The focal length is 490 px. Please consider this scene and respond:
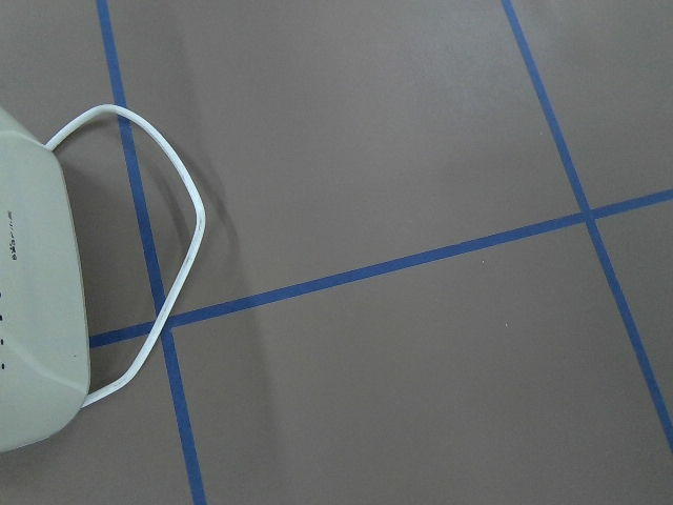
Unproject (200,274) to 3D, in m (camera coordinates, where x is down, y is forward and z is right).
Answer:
(0.017, 0.429, -0.120)

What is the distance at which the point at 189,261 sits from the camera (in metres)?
0.404

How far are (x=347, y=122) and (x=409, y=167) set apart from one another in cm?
7.4

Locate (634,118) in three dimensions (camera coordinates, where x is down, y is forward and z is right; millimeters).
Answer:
(-139, 498, 305)

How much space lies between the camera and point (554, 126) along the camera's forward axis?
488mm

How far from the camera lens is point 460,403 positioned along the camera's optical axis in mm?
425

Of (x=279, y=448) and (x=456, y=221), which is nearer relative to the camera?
(x=279, y=448)

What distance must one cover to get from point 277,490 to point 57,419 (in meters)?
0.177

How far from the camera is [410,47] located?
492 millimetres

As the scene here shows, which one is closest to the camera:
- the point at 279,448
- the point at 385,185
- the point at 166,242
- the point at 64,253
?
the point at 64,253

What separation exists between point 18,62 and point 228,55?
0.638 ft

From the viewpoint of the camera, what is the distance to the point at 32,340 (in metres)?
0.309

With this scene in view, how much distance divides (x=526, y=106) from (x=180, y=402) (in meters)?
0.428

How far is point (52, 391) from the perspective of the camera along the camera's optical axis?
1.099 feet

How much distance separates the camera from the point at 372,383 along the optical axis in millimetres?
422

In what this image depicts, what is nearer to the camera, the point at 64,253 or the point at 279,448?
the point at 64,253

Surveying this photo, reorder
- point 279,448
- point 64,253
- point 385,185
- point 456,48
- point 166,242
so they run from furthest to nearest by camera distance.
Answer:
point 456,48, point 385,185, point 166,242, point 279,448, point 64,253

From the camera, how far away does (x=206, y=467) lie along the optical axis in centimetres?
39.8

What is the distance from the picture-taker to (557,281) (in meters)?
0.455

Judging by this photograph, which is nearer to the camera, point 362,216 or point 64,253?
point 64,253

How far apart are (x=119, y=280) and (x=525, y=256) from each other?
0.367 m

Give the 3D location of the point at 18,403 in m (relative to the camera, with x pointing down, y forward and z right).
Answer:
(0.092, 0.300, -0.196)

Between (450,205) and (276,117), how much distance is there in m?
0.186
